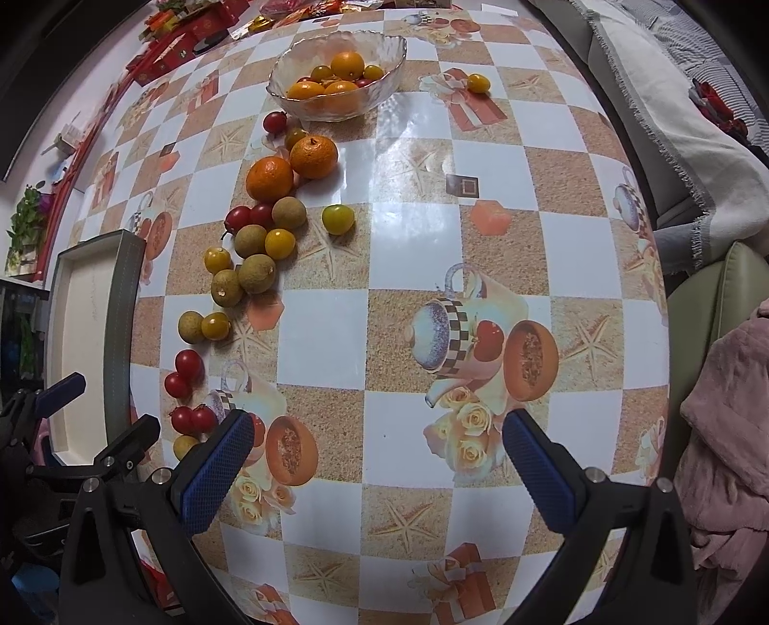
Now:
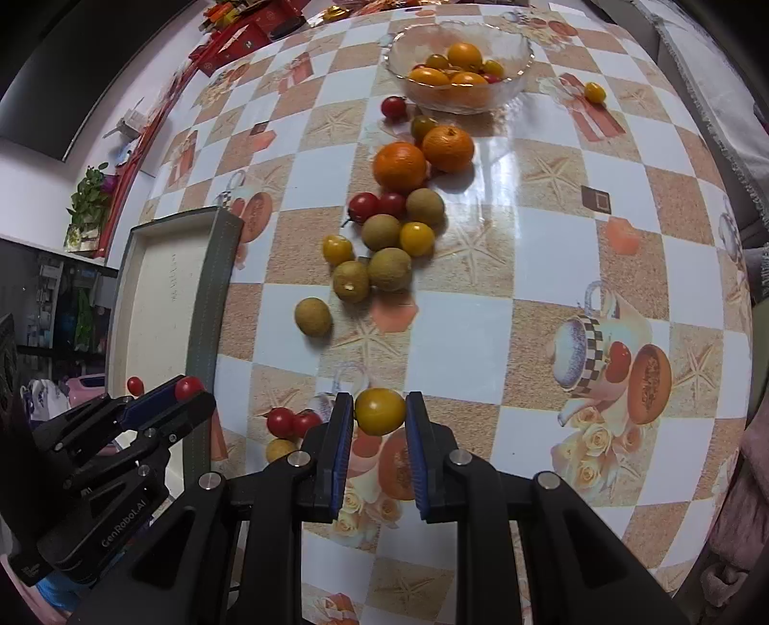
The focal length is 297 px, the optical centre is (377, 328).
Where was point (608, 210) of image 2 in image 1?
[476, 194]
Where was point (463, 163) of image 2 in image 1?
[325, 168]
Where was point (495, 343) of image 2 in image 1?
[353, 332]
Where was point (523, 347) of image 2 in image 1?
[381, 334]
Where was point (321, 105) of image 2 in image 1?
[219, 124]
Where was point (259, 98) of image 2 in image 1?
[170, 119]
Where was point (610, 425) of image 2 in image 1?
[487, 404]
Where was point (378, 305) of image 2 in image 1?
[251, 306]
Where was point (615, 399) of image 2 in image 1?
[489, 377]
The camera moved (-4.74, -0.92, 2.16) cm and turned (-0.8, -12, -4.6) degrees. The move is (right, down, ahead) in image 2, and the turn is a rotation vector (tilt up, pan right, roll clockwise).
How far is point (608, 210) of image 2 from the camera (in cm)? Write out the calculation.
In image 1: (476, 194)
Lens distortion: too large to triangulate
Estimated depth ≈ 15.2 cm
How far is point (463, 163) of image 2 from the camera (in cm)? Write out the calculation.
In image 1: (325, 168)
Lens distortion: too large to triangulate
Estimated depth ≈ 17.4 cm
